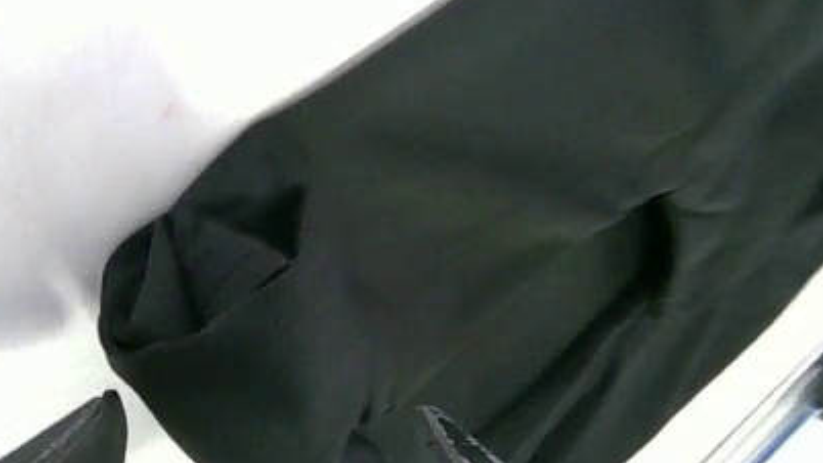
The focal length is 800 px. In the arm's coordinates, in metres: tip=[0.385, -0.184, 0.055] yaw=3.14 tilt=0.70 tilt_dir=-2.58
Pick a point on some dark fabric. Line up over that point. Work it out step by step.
Dark fabric: at (525, 226)
Going straight down, the gripper lands at: (189, 352)
Error right in the image ≈ 0.111 m
Error up in the image ≈ 0.000 m
Image right, in the arm's axes = (cos(yaw), sin(yaw)) = (cos(3.14), sin(3.14)) = (-1.000, 0.002)
Image up, in the arm's axes = (-sin(yaw), cos(yaw)) = (-0.002, -1.000)
Move = error right × image right + error up × image up = 0.111 × (-1.000, 0.002) + 0.000 × (-0.002, -1.000) = (-0.111, 0.000) m
Goal = tip + move = (0.385, -0.184) + (-0.111, 0.000) = (0.274, -0.184) m
Distance to move = √((-0.111)² + 0.000²) = 0.111 m
Lined up before moving (within 0.02 m)? 0.111 ≥ 0.02, so no
